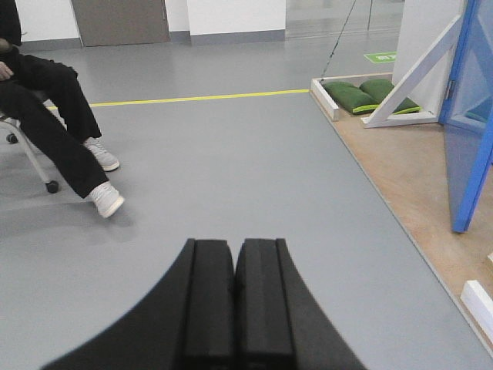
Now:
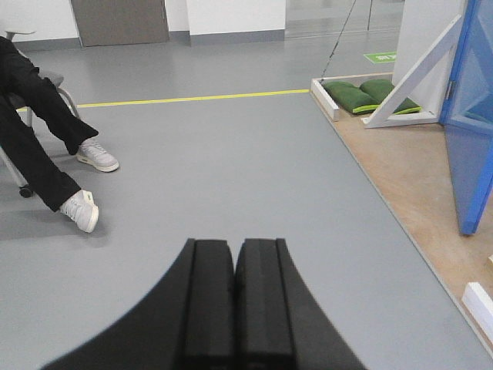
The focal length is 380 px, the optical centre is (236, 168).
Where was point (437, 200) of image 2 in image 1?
[436, 200]
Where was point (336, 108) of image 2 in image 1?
[336, 108]
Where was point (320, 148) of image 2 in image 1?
[320, 148]
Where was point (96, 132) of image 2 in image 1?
[99, 131]
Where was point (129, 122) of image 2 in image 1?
[130, 122]
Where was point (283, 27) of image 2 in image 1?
[284, 27]
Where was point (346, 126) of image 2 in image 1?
[346, 125]
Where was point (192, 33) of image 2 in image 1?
[192, 33]
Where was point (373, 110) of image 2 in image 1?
[372, 110]
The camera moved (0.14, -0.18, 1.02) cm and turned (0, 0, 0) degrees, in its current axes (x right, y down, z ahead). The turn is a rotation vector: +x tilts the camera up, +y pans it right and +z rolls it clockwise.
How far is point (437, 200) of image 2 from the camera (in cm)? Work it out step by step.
Same point in image 1: (436, 200)
Lens distortion: small
With the camera's turn undone = (436, 200) rotated by (0, 0, 0) degrees = (436, 200)
Parallax in x = 436 - 437 = -1 px, too small to triangulate
Depth ≈ 154.9 cm
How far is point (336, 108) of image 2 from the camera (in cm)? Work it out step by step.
Same point in image 1: (336, 108)
Lens distortion: small
With the camera's turn undone = (336, 108) rotated by (0, 0, 0) degrees = (336, 108)
Parallax in x = 336 - 336 = 0 px, too small to triangulate
Depth ≈ 219.0 cm
